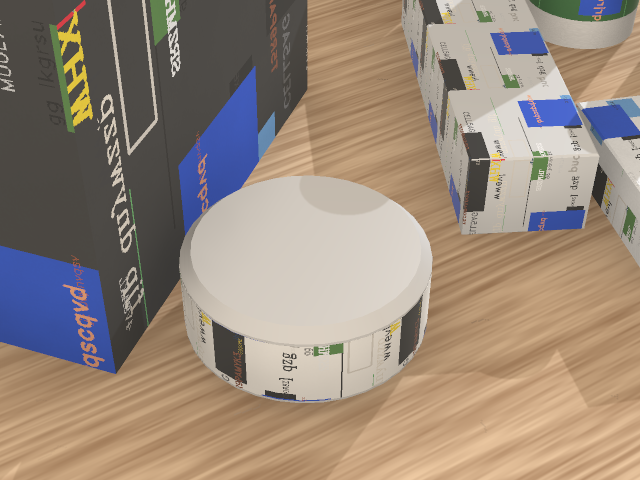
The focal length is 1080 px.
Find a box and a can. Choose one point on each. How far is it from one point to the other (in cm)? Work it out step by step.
Box: at (500, 116), depth ≈ 41.9 cm
Can: at (305, 288), depth ≈ 34.6 cm
Gap in the image plane ≈ 9.8 cm
Depth gap = 41.9 - 34.6 = 7.3 cm
Distance = √(gap in the image plane² + depth gap²) = √(9.8² + 7.3²) = 12.2 cm
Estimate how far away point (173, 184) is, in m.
0.37
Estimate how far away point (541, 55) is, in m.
0.45
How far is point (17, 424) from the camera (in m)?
0.35
